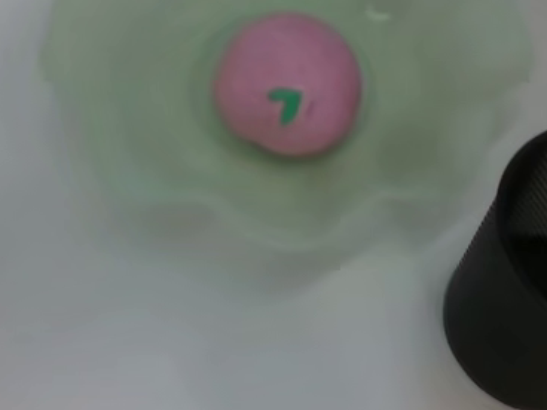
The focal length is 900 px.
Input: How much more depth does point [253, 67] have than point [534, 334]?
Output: 0.077 m.
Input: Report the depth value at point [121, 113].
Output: 0.405 m.
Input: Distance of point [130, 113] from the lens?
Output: 0.412 m.
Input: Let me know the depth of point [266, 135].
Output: 0.403 m.
